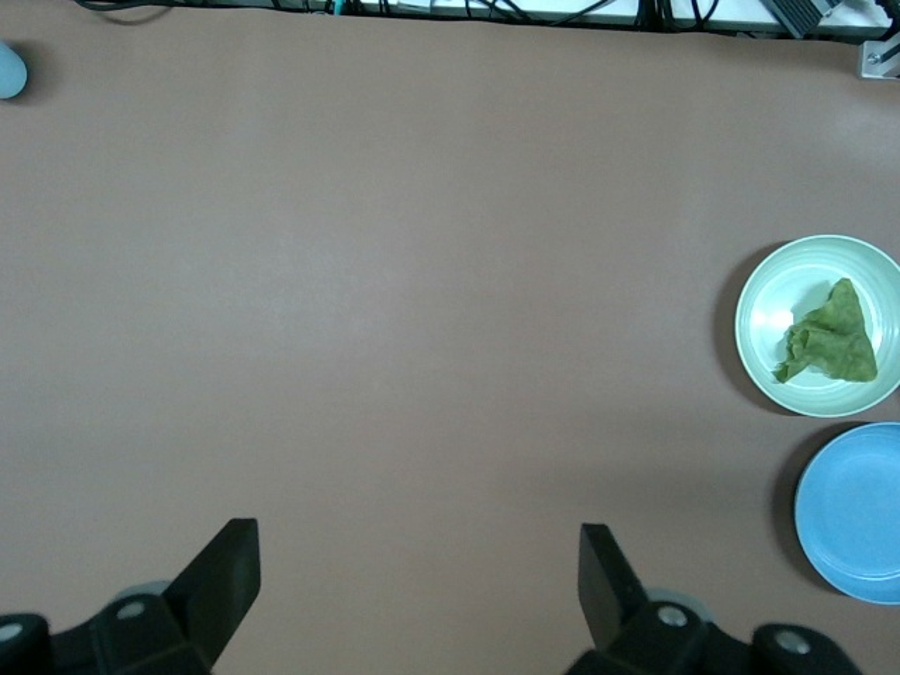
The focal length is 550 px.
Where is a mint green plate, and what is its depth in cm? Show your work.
Position in the image: (792, 281)
Opposite edges: (817, 236), (817, 415)
Apparent span = 415 - 236 = 179 px
Physical span ~ 19.6 cm
Depth = focal length * physical span / apparent span = 550 * 19.6 / 179 = 60.2 cm
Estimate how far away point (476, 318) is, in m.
0.618
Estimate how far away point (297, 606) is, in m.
0.624
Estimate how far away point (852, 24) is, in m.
0.607
